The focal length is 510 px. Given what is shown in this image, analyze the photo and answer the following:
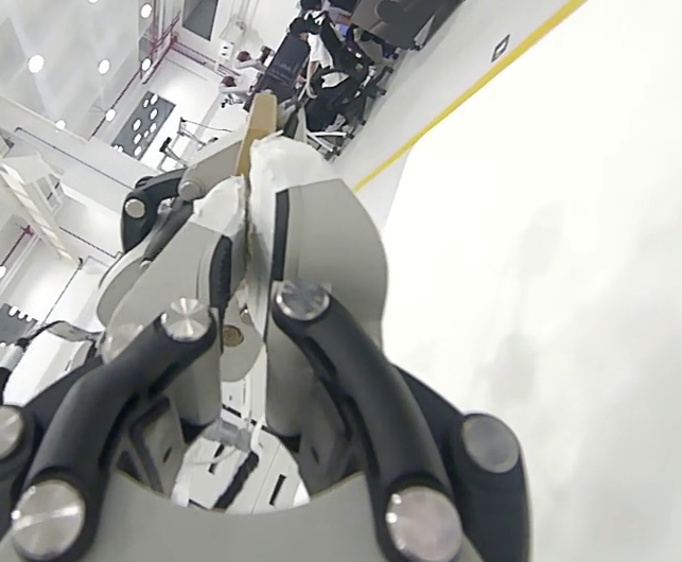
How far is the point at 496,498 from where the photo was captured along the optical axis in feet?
0.309

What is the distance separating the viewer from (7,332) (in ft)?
21.047

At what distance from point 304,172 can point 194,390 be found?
2.41 inches

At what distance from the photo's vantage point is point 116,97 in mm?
6820

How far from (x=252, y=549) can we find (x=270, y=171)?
91mm

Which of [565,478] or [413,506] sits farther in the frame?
[565,478]

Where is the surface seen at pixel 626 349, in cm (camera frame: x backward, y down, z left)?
(-30.6, 3.1, -14.2)

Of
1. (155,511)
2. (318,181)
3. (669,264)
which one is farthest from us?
(669,264)

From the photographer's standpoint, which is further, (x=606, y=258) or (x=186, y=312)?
(x=606, y=258)

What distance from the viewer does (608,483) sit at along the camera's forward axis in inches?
11.43

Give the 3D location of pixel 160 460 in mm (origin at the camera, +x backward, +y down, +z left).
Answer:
(-102, 35, 35)

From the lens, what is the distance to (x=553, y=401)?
0.343 m

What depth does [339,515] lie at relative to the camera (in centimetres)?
8.2

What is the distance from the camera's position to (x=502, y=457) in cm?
9.9

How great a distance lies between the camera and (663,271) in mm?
301

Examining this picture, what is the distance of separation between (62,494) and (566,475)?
29.4 centimetres

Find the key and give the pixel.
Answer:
[257, 120]

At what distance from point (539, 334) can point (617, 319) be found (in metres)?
0.060
